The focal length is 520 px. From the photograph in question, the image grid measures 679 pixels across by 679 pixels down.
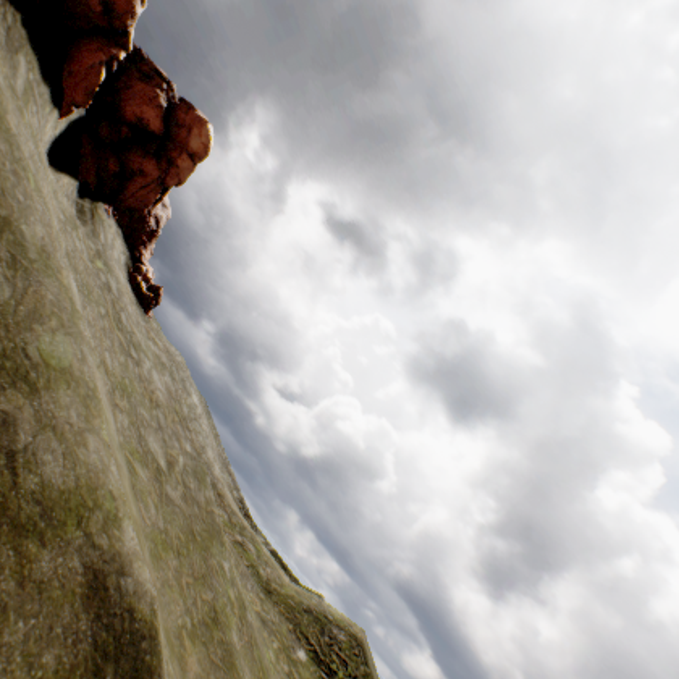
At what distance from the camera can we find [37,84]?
17.8 metres

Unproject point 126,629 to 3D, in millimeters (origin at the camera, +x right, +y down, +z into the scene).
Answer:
(-4852, 6386, 12180)

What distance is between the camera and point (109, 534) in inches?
507

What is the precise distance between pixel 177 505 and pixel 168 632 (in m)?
6.90

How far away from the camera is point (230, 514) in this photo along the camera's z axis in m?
45.2

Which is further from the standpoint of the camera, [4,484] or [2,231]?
[2,231]

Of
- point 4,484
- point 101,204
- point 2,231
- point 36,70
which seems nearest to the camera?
point 4,484

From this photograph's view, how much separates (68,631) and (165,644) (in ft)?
16.7

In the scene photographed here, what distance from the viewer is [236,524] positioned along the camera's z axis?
44984 mm

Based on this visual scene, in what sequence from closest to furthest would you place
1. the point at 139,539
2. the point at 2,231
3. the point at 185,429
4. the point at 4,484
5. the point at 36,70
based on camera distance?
the point at 4,484 → the point at 2,231 → the point at 139,539 → the point at 36,70 → the point at 185,429

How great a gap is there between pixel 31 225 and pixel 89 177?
13.1m

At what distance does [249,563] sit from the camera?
138 feet

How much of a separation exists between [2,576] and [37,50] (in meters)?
17.7

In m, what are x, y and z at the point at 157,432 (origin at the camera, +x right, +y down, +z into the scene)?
(-8.59, 4.13, 24.20)

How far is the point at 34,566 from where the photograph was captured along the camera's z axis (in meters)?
10.2

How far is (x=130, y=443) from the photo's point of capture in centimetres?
2033

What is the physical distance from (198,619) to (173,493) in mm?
5121

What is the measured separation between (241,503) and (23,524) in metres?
63.5

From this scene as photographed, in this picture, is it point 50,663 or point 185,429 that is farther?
point 185,429

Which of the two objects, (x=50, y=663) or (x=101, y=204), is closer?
(x=50, y=663)

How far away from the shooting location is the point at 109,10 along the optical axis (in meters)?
19.1

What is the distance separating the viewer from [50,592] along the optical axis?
410 inches

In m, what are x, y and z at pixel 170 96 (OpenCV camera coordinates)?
(-10.38, -14.80, 29.31)
